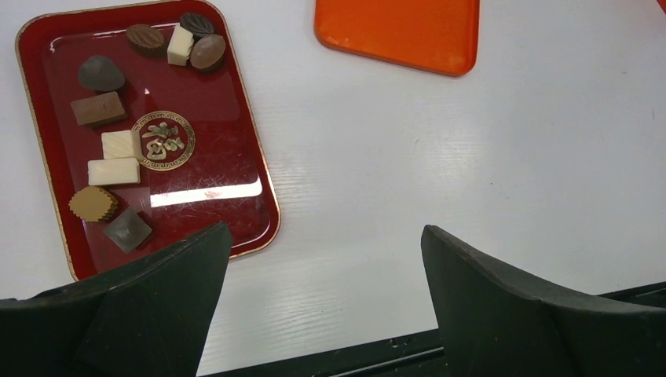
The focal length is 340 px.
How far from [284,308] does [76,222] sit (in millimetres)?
187

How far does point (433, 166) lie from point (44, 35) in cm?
37.6

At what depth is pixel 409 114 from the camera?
0.365 meters

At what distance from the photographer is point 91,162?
274 millimetres

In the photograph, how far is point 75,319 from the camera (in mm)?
61

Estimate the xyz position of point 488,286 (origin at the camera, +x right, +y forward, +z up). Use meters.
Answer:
(0.037, 0.084, -0.023)

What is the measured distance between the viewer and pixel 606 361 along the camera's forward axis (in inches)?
2.02

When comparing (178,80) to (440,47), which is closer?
(178,80)

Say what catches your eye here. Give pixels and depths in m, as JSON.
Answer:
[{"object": "dark red tray", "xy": [228, 133], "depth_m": 0.318}, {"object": "lid", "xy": [397, 32], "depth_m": 0.371}]

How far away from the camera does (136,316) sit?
8.0cm

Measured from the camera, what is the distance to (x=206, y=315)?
0.401ft

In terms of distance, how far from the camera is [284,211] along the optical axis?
323 mm

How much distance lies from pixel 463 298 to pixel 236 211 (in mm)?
248

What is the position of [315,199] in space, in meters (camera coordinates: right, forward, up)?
(-0.022, 0.331, -0.006)

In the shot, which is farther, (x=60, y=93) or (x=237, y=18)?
(x=237, y=18)

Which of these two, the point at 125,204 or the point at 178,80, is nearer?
the point at 125,204

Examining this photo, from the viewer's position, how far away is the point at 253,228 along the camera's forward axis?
12.29 inches

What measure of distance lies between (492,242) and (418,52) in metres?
0.223
